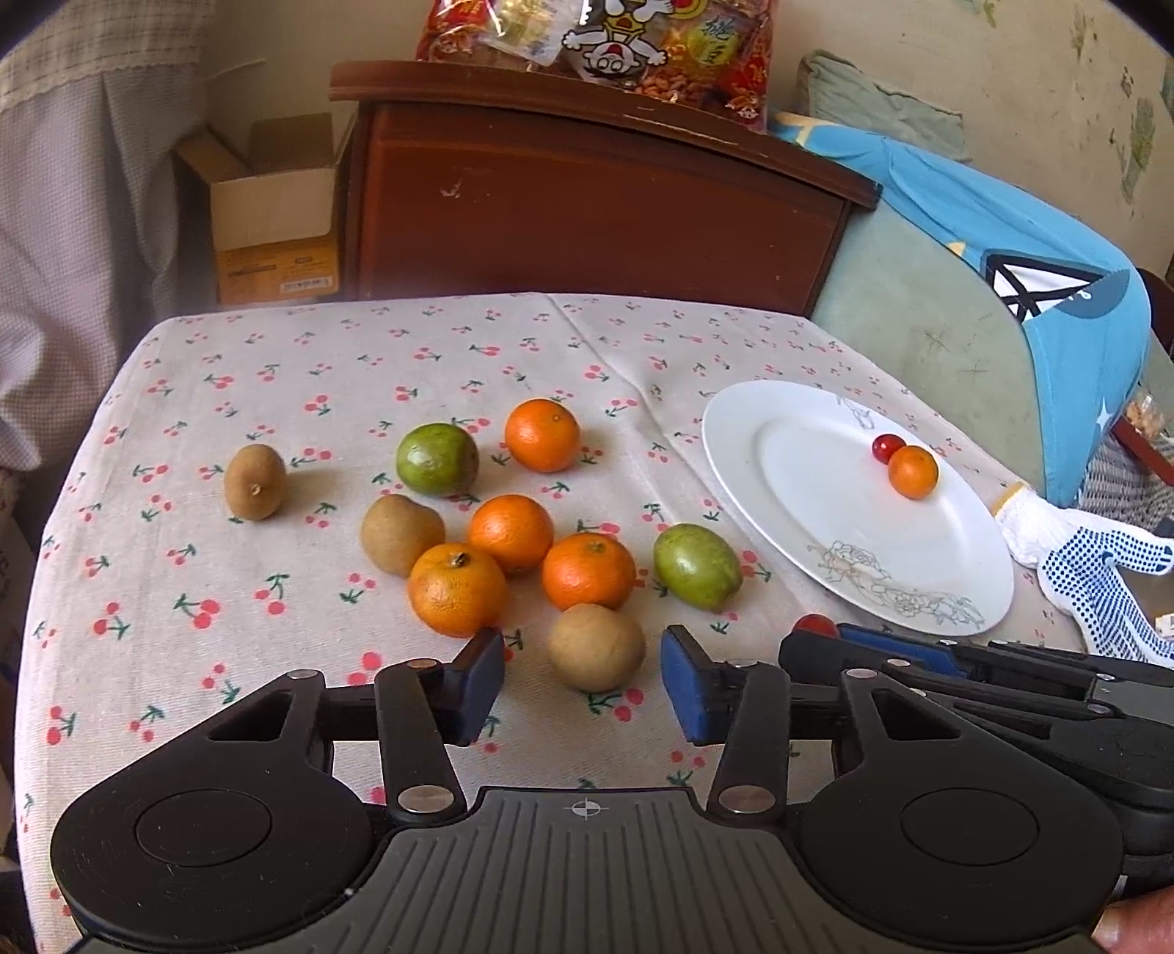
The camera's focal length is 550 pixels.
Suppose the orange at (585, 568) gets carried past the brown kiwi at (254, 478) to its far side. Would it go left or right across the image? left
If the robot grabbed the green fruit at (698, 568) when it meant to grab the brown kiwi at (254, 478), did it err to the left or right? right
